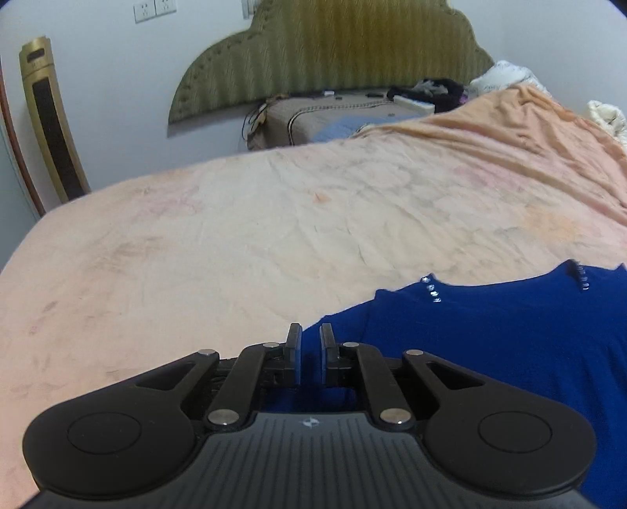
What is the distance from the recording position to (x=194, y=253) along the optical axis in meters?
0.28

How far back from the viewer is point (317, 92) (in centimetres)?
115.9

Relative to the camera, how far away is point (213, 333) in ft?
0.68

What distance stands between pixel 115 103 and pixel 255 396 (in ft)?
4.20

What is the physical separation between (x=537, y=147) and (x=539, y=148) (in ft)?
0.04

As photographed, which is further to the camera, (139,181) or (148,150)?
(148,150)

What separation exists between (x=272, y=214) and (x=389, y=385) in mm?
275

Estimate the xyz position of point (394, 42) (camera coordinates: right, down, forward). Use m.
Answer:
(0.422, -1.086, 1.115)

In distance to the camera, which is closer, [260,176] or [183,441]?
[183,441]

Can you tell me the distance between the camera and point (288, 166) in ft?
1.40

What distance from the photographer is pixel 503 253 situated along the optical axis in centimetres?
25.0

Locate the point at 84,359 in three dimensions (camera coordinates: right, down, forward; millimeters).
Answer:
(-190, 84, 182)

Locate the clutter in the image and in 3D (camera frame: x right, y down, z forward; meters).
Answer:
(431,88), at (0.451, -0.638, 0.882)

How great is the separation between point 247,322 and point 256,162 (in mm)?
319

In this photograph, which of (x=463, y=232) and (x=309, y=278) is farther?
(x=463, y=232)

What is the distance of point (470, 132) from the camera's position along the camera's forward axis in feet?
1.55

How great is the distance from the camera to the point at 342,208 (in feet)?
1.07

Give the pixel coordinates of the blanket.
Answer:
(235, 235)

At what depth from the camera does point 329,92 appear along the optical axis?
1.16 metres
